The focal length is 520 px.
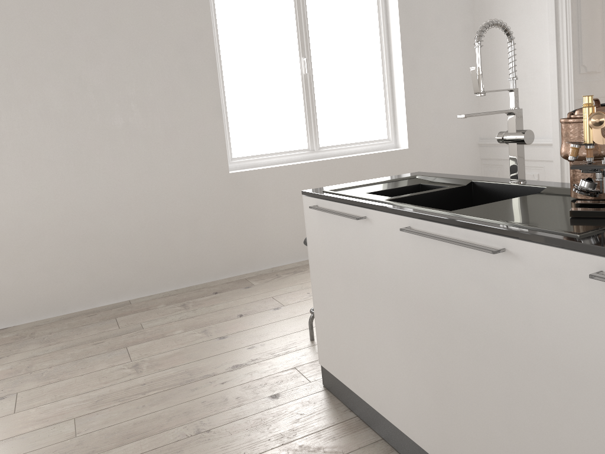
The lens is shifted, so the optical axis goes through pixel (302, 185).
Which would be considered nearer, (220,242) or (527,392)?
(527,392)

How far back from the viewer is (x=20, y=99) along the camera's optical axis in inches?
137

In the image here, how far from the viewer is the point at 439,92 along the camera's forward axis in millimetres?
4972

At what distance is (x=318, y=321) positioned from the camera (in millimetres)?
2281

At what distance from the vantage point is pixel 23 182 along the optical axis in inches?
138

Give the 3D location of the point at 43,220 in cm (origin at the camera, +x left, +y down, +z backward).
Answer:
(178, 24, -358)

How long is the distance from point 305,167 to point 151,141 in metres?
1.28

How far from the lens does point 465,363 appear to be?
144cm

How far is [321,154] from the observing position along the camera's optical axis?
4665 mm

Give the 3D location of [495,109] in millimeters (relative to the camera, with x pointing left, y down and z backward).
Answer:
(-1854, -729, -5005)

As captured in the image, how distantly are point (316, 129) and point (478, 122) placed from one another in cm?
173

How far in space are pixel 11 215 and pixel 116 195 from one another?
0.68 m

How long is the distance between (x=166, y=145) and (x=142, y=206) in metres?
0.48

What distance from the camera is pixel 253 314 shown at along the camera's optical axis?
10.8ft

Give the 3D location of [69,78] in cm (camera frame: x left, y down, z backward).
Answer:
(160, -73, -359)

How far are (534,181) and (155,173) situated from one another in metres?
2.78

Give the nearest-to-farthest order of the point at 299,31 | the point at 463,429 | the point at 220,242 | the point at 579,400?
1. the point at 579,400
2. the point at 463,429
3. the point at 220,242
4. the point at 299,31

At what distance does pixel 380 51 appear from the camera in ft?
16.0

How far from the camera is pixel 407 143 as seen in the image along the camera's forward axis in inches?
191

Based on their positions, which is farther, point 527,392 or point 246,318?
point 246,318

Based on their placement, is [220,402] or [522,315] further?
[220,402]

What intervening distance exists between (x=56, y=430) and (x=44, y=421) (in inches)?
4.7

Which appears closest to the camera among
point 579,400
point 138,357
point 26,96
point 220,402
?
point 579,400
